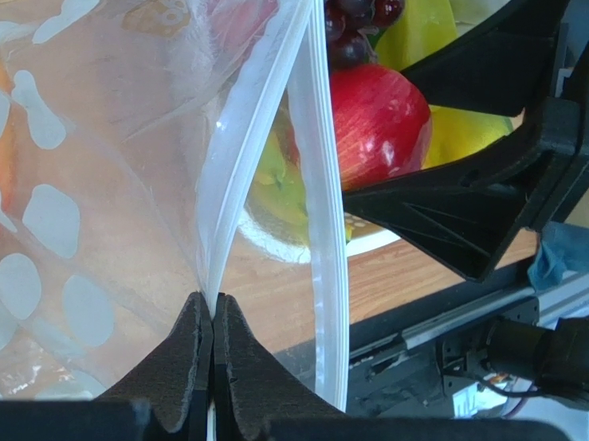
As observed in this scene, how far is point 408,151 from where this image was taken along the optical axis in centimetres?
29.6

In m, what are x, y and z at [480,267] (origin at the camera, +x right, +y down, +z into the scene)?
(0.088, 0.023, 0.266)

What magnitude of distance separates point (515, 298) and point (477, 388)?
120 mm

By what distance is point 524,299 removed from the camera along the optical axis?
2.261 ft

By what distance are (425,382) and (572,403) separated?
13.8 cm

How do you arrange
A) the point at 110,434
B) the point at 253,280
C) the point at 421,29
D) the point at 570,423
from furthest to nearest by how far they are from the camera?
the point at 570,423 → the point at 253,280 → the point at 421,29 → the point at 110,434

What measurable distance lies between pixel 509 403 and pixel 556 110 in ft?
1.948

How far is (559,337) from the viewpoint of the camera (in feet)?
1.863

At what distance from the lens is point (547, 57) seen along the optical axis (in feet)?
0.920

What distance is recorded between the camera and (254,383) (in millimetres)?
83

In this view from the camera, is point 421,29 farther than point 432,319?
No

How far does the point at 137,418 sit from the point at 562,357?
60.1 cm

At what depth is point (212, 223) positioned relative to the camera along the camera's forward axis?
0.427 ft

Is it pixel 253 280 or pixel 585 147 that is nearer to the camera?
pixel 585 147

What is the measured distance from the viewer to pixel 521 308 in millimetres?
683

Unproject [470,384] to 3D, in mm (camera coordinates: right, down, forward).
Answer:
(200, 191, 627)

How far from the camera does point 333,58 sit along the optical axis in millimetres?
291

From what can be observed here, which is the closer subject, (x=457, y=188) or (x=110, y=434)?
(x=110, y=434)

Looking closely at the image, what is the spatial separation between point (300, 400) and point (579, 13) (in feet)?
0.826

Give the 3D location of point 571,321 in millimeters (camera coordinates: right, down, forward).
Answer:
(277, 104, 568)

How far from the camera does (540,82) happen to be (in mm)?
286

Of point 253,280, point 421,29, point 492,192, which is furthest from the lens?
point 253,280

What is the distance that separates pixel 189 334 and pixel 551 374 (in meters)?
0.545
